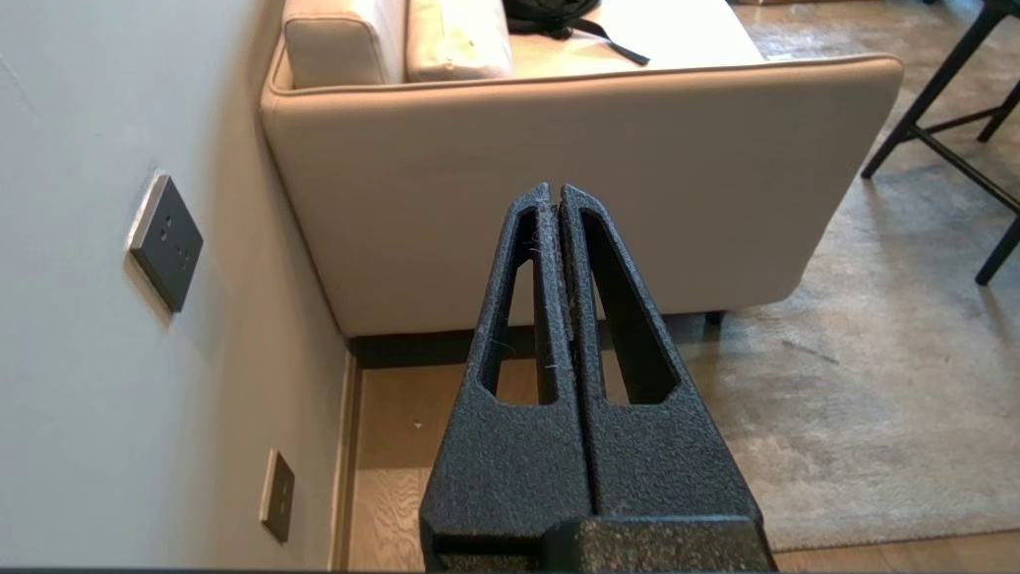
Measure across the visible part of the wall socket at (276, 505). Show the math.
Physical size ≈ 9.0 cm
Opposite edges: (273, 534), (282, 455)
Apparent size = sqrt((282 - 273)^2 + (534 - 455)^2) = 80 px
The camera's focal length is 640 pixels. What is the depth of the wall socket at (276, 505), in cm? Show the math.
Distance from the camera = focal length * physical size / apparent size = 640 * 9.0 / 80 = 72.0 cm
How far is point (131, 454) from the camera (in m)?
0.46
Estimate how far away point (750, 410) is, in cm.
122.6
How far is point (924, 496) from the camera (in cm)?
111.5
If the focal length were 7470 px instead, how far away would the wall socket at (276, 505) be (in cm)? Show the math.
Distance from the camera = focal length * physical size / apparent size = 7470 * 9.0 / 80 = 840.4 cm
